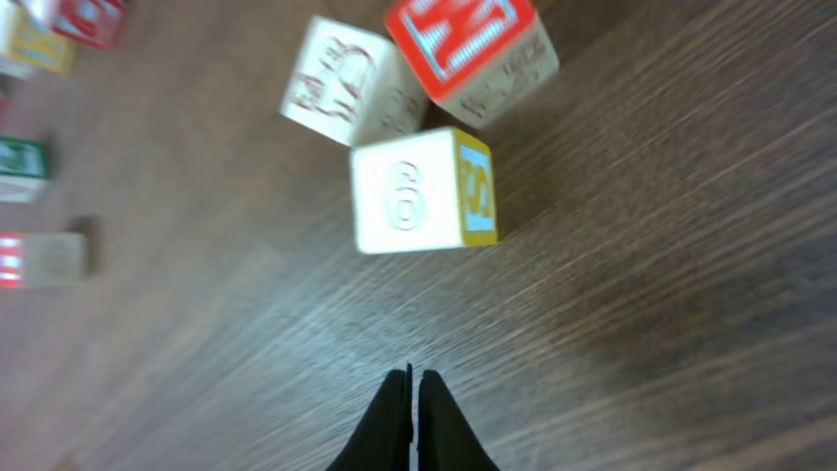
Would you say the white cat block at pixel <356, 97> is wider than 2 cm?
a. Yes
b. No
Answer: a. Yes
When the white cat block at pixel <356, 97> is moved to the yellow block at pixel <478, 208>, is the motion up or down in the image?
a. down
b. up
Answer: a. down
